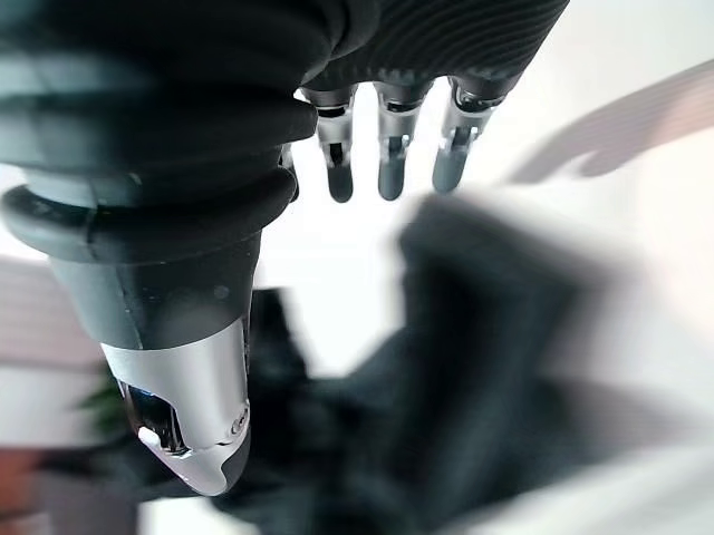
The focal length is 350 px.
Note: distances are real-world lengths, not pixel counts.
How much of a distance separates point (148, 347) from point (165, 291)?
0.045 feet

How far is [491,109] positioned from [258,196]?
9.7cm

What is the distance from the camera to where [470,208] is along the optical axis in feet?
0.753

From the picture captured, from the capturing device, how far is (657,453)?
173 millimetres

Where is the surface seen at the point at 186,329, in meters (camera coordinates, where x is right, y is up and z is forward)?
(-0.030, -0.009, 0.069)

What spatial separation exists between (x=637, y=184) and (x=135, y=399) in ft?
0.728

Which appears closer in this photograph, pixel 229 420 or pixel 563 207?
pixel 229 420

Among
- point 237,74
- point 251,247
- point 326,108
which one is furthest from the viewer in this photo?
point 326,108

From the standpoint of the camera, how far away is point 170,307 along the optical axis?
65mm

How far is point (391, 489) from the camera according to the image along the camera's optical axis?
191 millimetres

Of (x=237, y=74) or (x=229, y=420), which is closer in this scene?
(x=237, y=74)

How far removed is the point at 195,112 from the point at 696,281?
0.211 metres

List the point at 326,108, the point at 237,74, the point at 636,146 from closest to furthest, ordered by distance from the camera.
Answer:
1. the point at 237,74
2. the point at 326,108
3. the point at 636,146

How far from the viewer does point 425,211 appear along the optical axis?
0.815 feet

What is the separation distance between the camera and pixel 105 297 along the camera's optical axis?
6.1 cm

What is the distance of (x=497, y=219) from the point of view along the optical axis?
0.710 ft

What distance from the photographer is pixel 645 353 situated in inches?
6.63

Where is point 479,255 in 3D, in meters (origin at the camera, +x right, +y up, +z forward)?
(0.080, 0.017, 0.205)

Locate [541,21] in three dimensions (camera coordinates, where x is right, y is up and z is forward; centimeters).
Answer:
(4.4, 5.8, 7.7)

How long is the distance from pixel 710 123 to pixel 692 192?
3.2 centimetres

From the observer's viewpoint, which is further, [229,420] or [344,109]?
[344,109]

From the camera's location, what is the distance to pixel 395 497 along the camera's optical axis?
0.191 m

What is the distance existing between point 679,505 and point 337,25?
0.887ft
